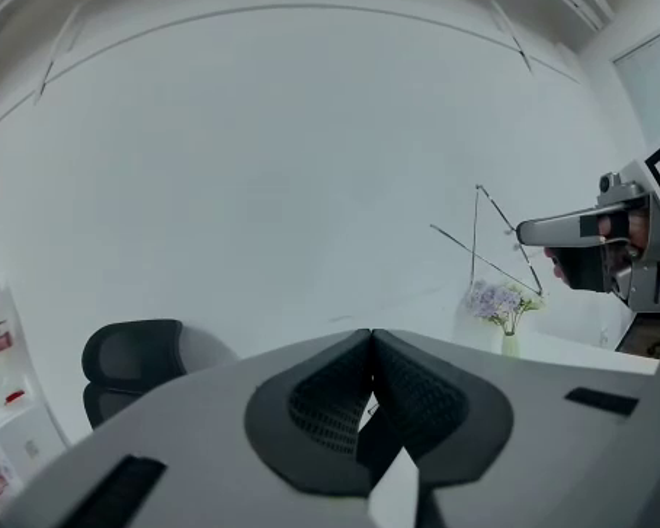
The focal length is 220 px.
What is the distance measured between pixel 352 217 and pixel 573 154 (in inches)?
47.77

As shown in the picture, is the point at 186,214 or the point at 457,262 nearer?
the point at 186,214

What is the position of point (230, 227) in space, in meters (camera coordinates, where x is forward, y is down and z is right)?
(0.512, -0.080, -0.239)

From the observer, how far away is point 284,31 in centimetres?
46.5

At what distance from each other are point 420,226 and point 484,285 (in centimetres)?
26.8

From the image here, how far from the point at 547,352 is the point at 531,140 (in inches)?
35.34

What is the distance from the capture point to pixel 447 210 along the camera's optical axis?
21.75 inches

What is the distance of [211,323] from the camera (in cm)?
52.8

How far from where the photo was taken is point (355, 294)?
0.551 m

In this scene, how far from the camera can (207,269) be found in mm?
515

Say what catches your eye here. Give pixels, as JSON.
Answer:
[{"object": "glasses", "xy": [496, 208]}]

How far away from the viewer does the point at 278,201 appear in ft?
1.693

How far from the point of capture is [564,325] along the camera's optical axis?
62.9cm

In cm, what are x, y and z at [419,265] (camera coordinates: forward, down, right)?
(55.8, 0.9, 23.7)

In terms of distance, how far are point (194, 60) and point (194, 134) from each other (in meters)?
0.272

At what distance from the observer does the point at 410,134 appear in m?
0.526
